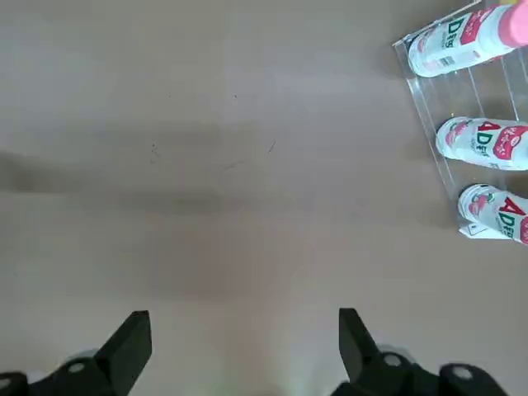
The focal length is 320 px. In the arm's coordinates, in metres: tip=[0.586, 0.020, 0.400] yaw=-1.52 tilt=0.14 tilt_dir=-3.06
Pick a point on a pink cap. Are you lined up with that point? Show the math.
Pink cap: pixel (514, 21)
Spot straight below the gripper: (259, 172)
Error right in the image ≈ 0.244 m
Error up in the image ≈ 0.176 m
Image right, in the arm's axes = (cos(yaw), sin(yaw)) = (cos(-1.52), sin(-1.52)) = (0.051, -0.999)
Image up, in the arm's axes = (-sin(yaw), cos(yaw)) = (0.999, 0.051)
Move = error right * image right + error up * image up = 0.244 * (0.051, -0.999) + 0.176 * (0.999, 0.051) = (0.188, -0.235) m
Goal = tip + move = (0.586, 0.020) + (0.188, -0.235) = (0.774, -0.215) m
Length of the move = sqrt(0.188^2 + (-0.235)^2) = 0.301 m
Lined up (within 0.02 m)? 0.301 >= 0.02, so no
